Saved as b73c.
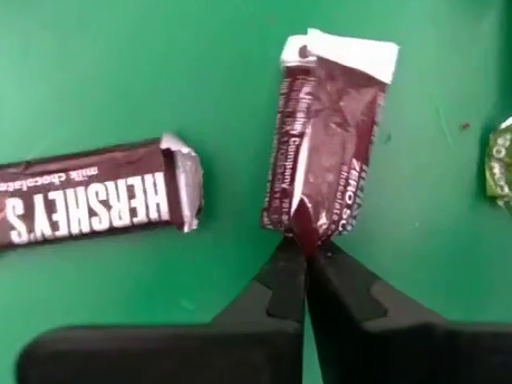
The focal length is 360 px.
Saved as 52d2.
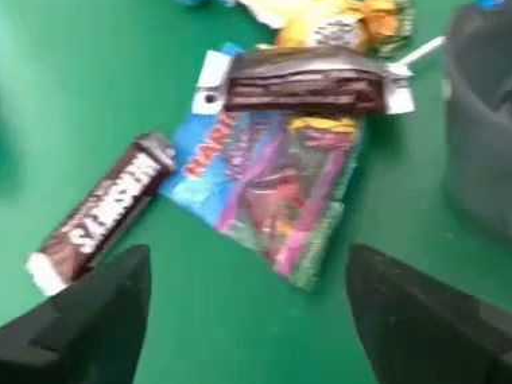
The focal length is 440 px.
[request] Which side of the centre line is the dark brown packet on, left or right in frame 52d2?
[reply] left
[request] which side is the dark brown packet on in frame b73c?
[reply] right
